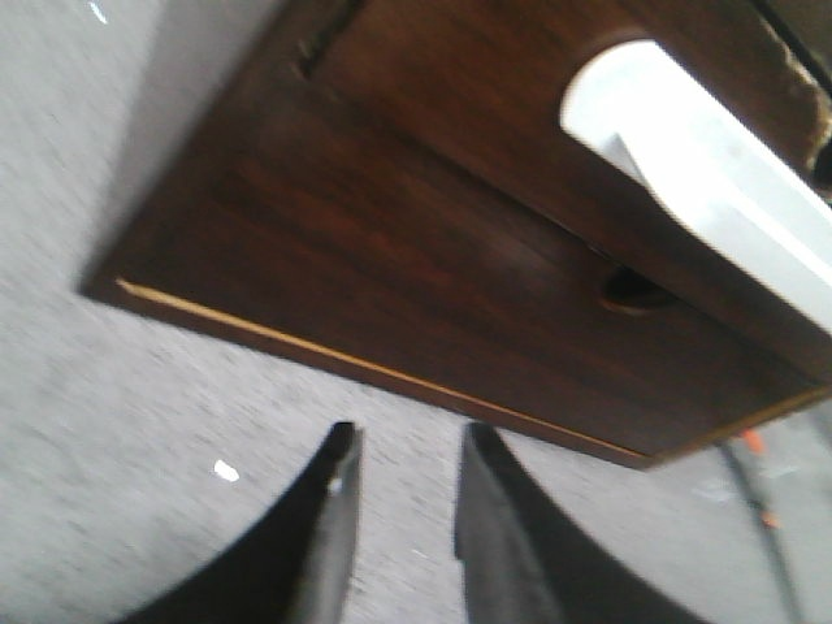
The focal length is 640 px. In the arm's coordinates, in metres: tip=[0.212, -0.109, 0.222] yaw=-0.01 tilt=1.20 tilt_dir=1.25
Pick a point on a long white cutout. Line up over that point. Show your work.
Long white cutout: at (689, 170)
Going straight down, the gripper lands at: (150, 606)
Error right in the image ~ 0.053 m
Error up in the image ~ 0.085 m
Image right, in the arm's axes = (cos(yaw), sin(yaw)) = (cos(-0.01), sin(-0.01)) = (1.000, -0.010)
Image up, in the arm's axes = (-sin(yaw), cos(yaw)) = (0.010, 1.000)
Move = error right * image right + error up * image up = 0.053 * (1.000, -0.010) + 0.085 * (0.010, 1.000) = (0.054, 0.084) m
New position = tip + move = (0.212, -0.109) + (0.054, 0.084) = (0.266, -0.025) m
Distance to move = sqrt(0.054**2 + 0.084**2) = 0.100 m
Lined up before moving (within 0.02 m)? 0.100 >= 0.02, so no
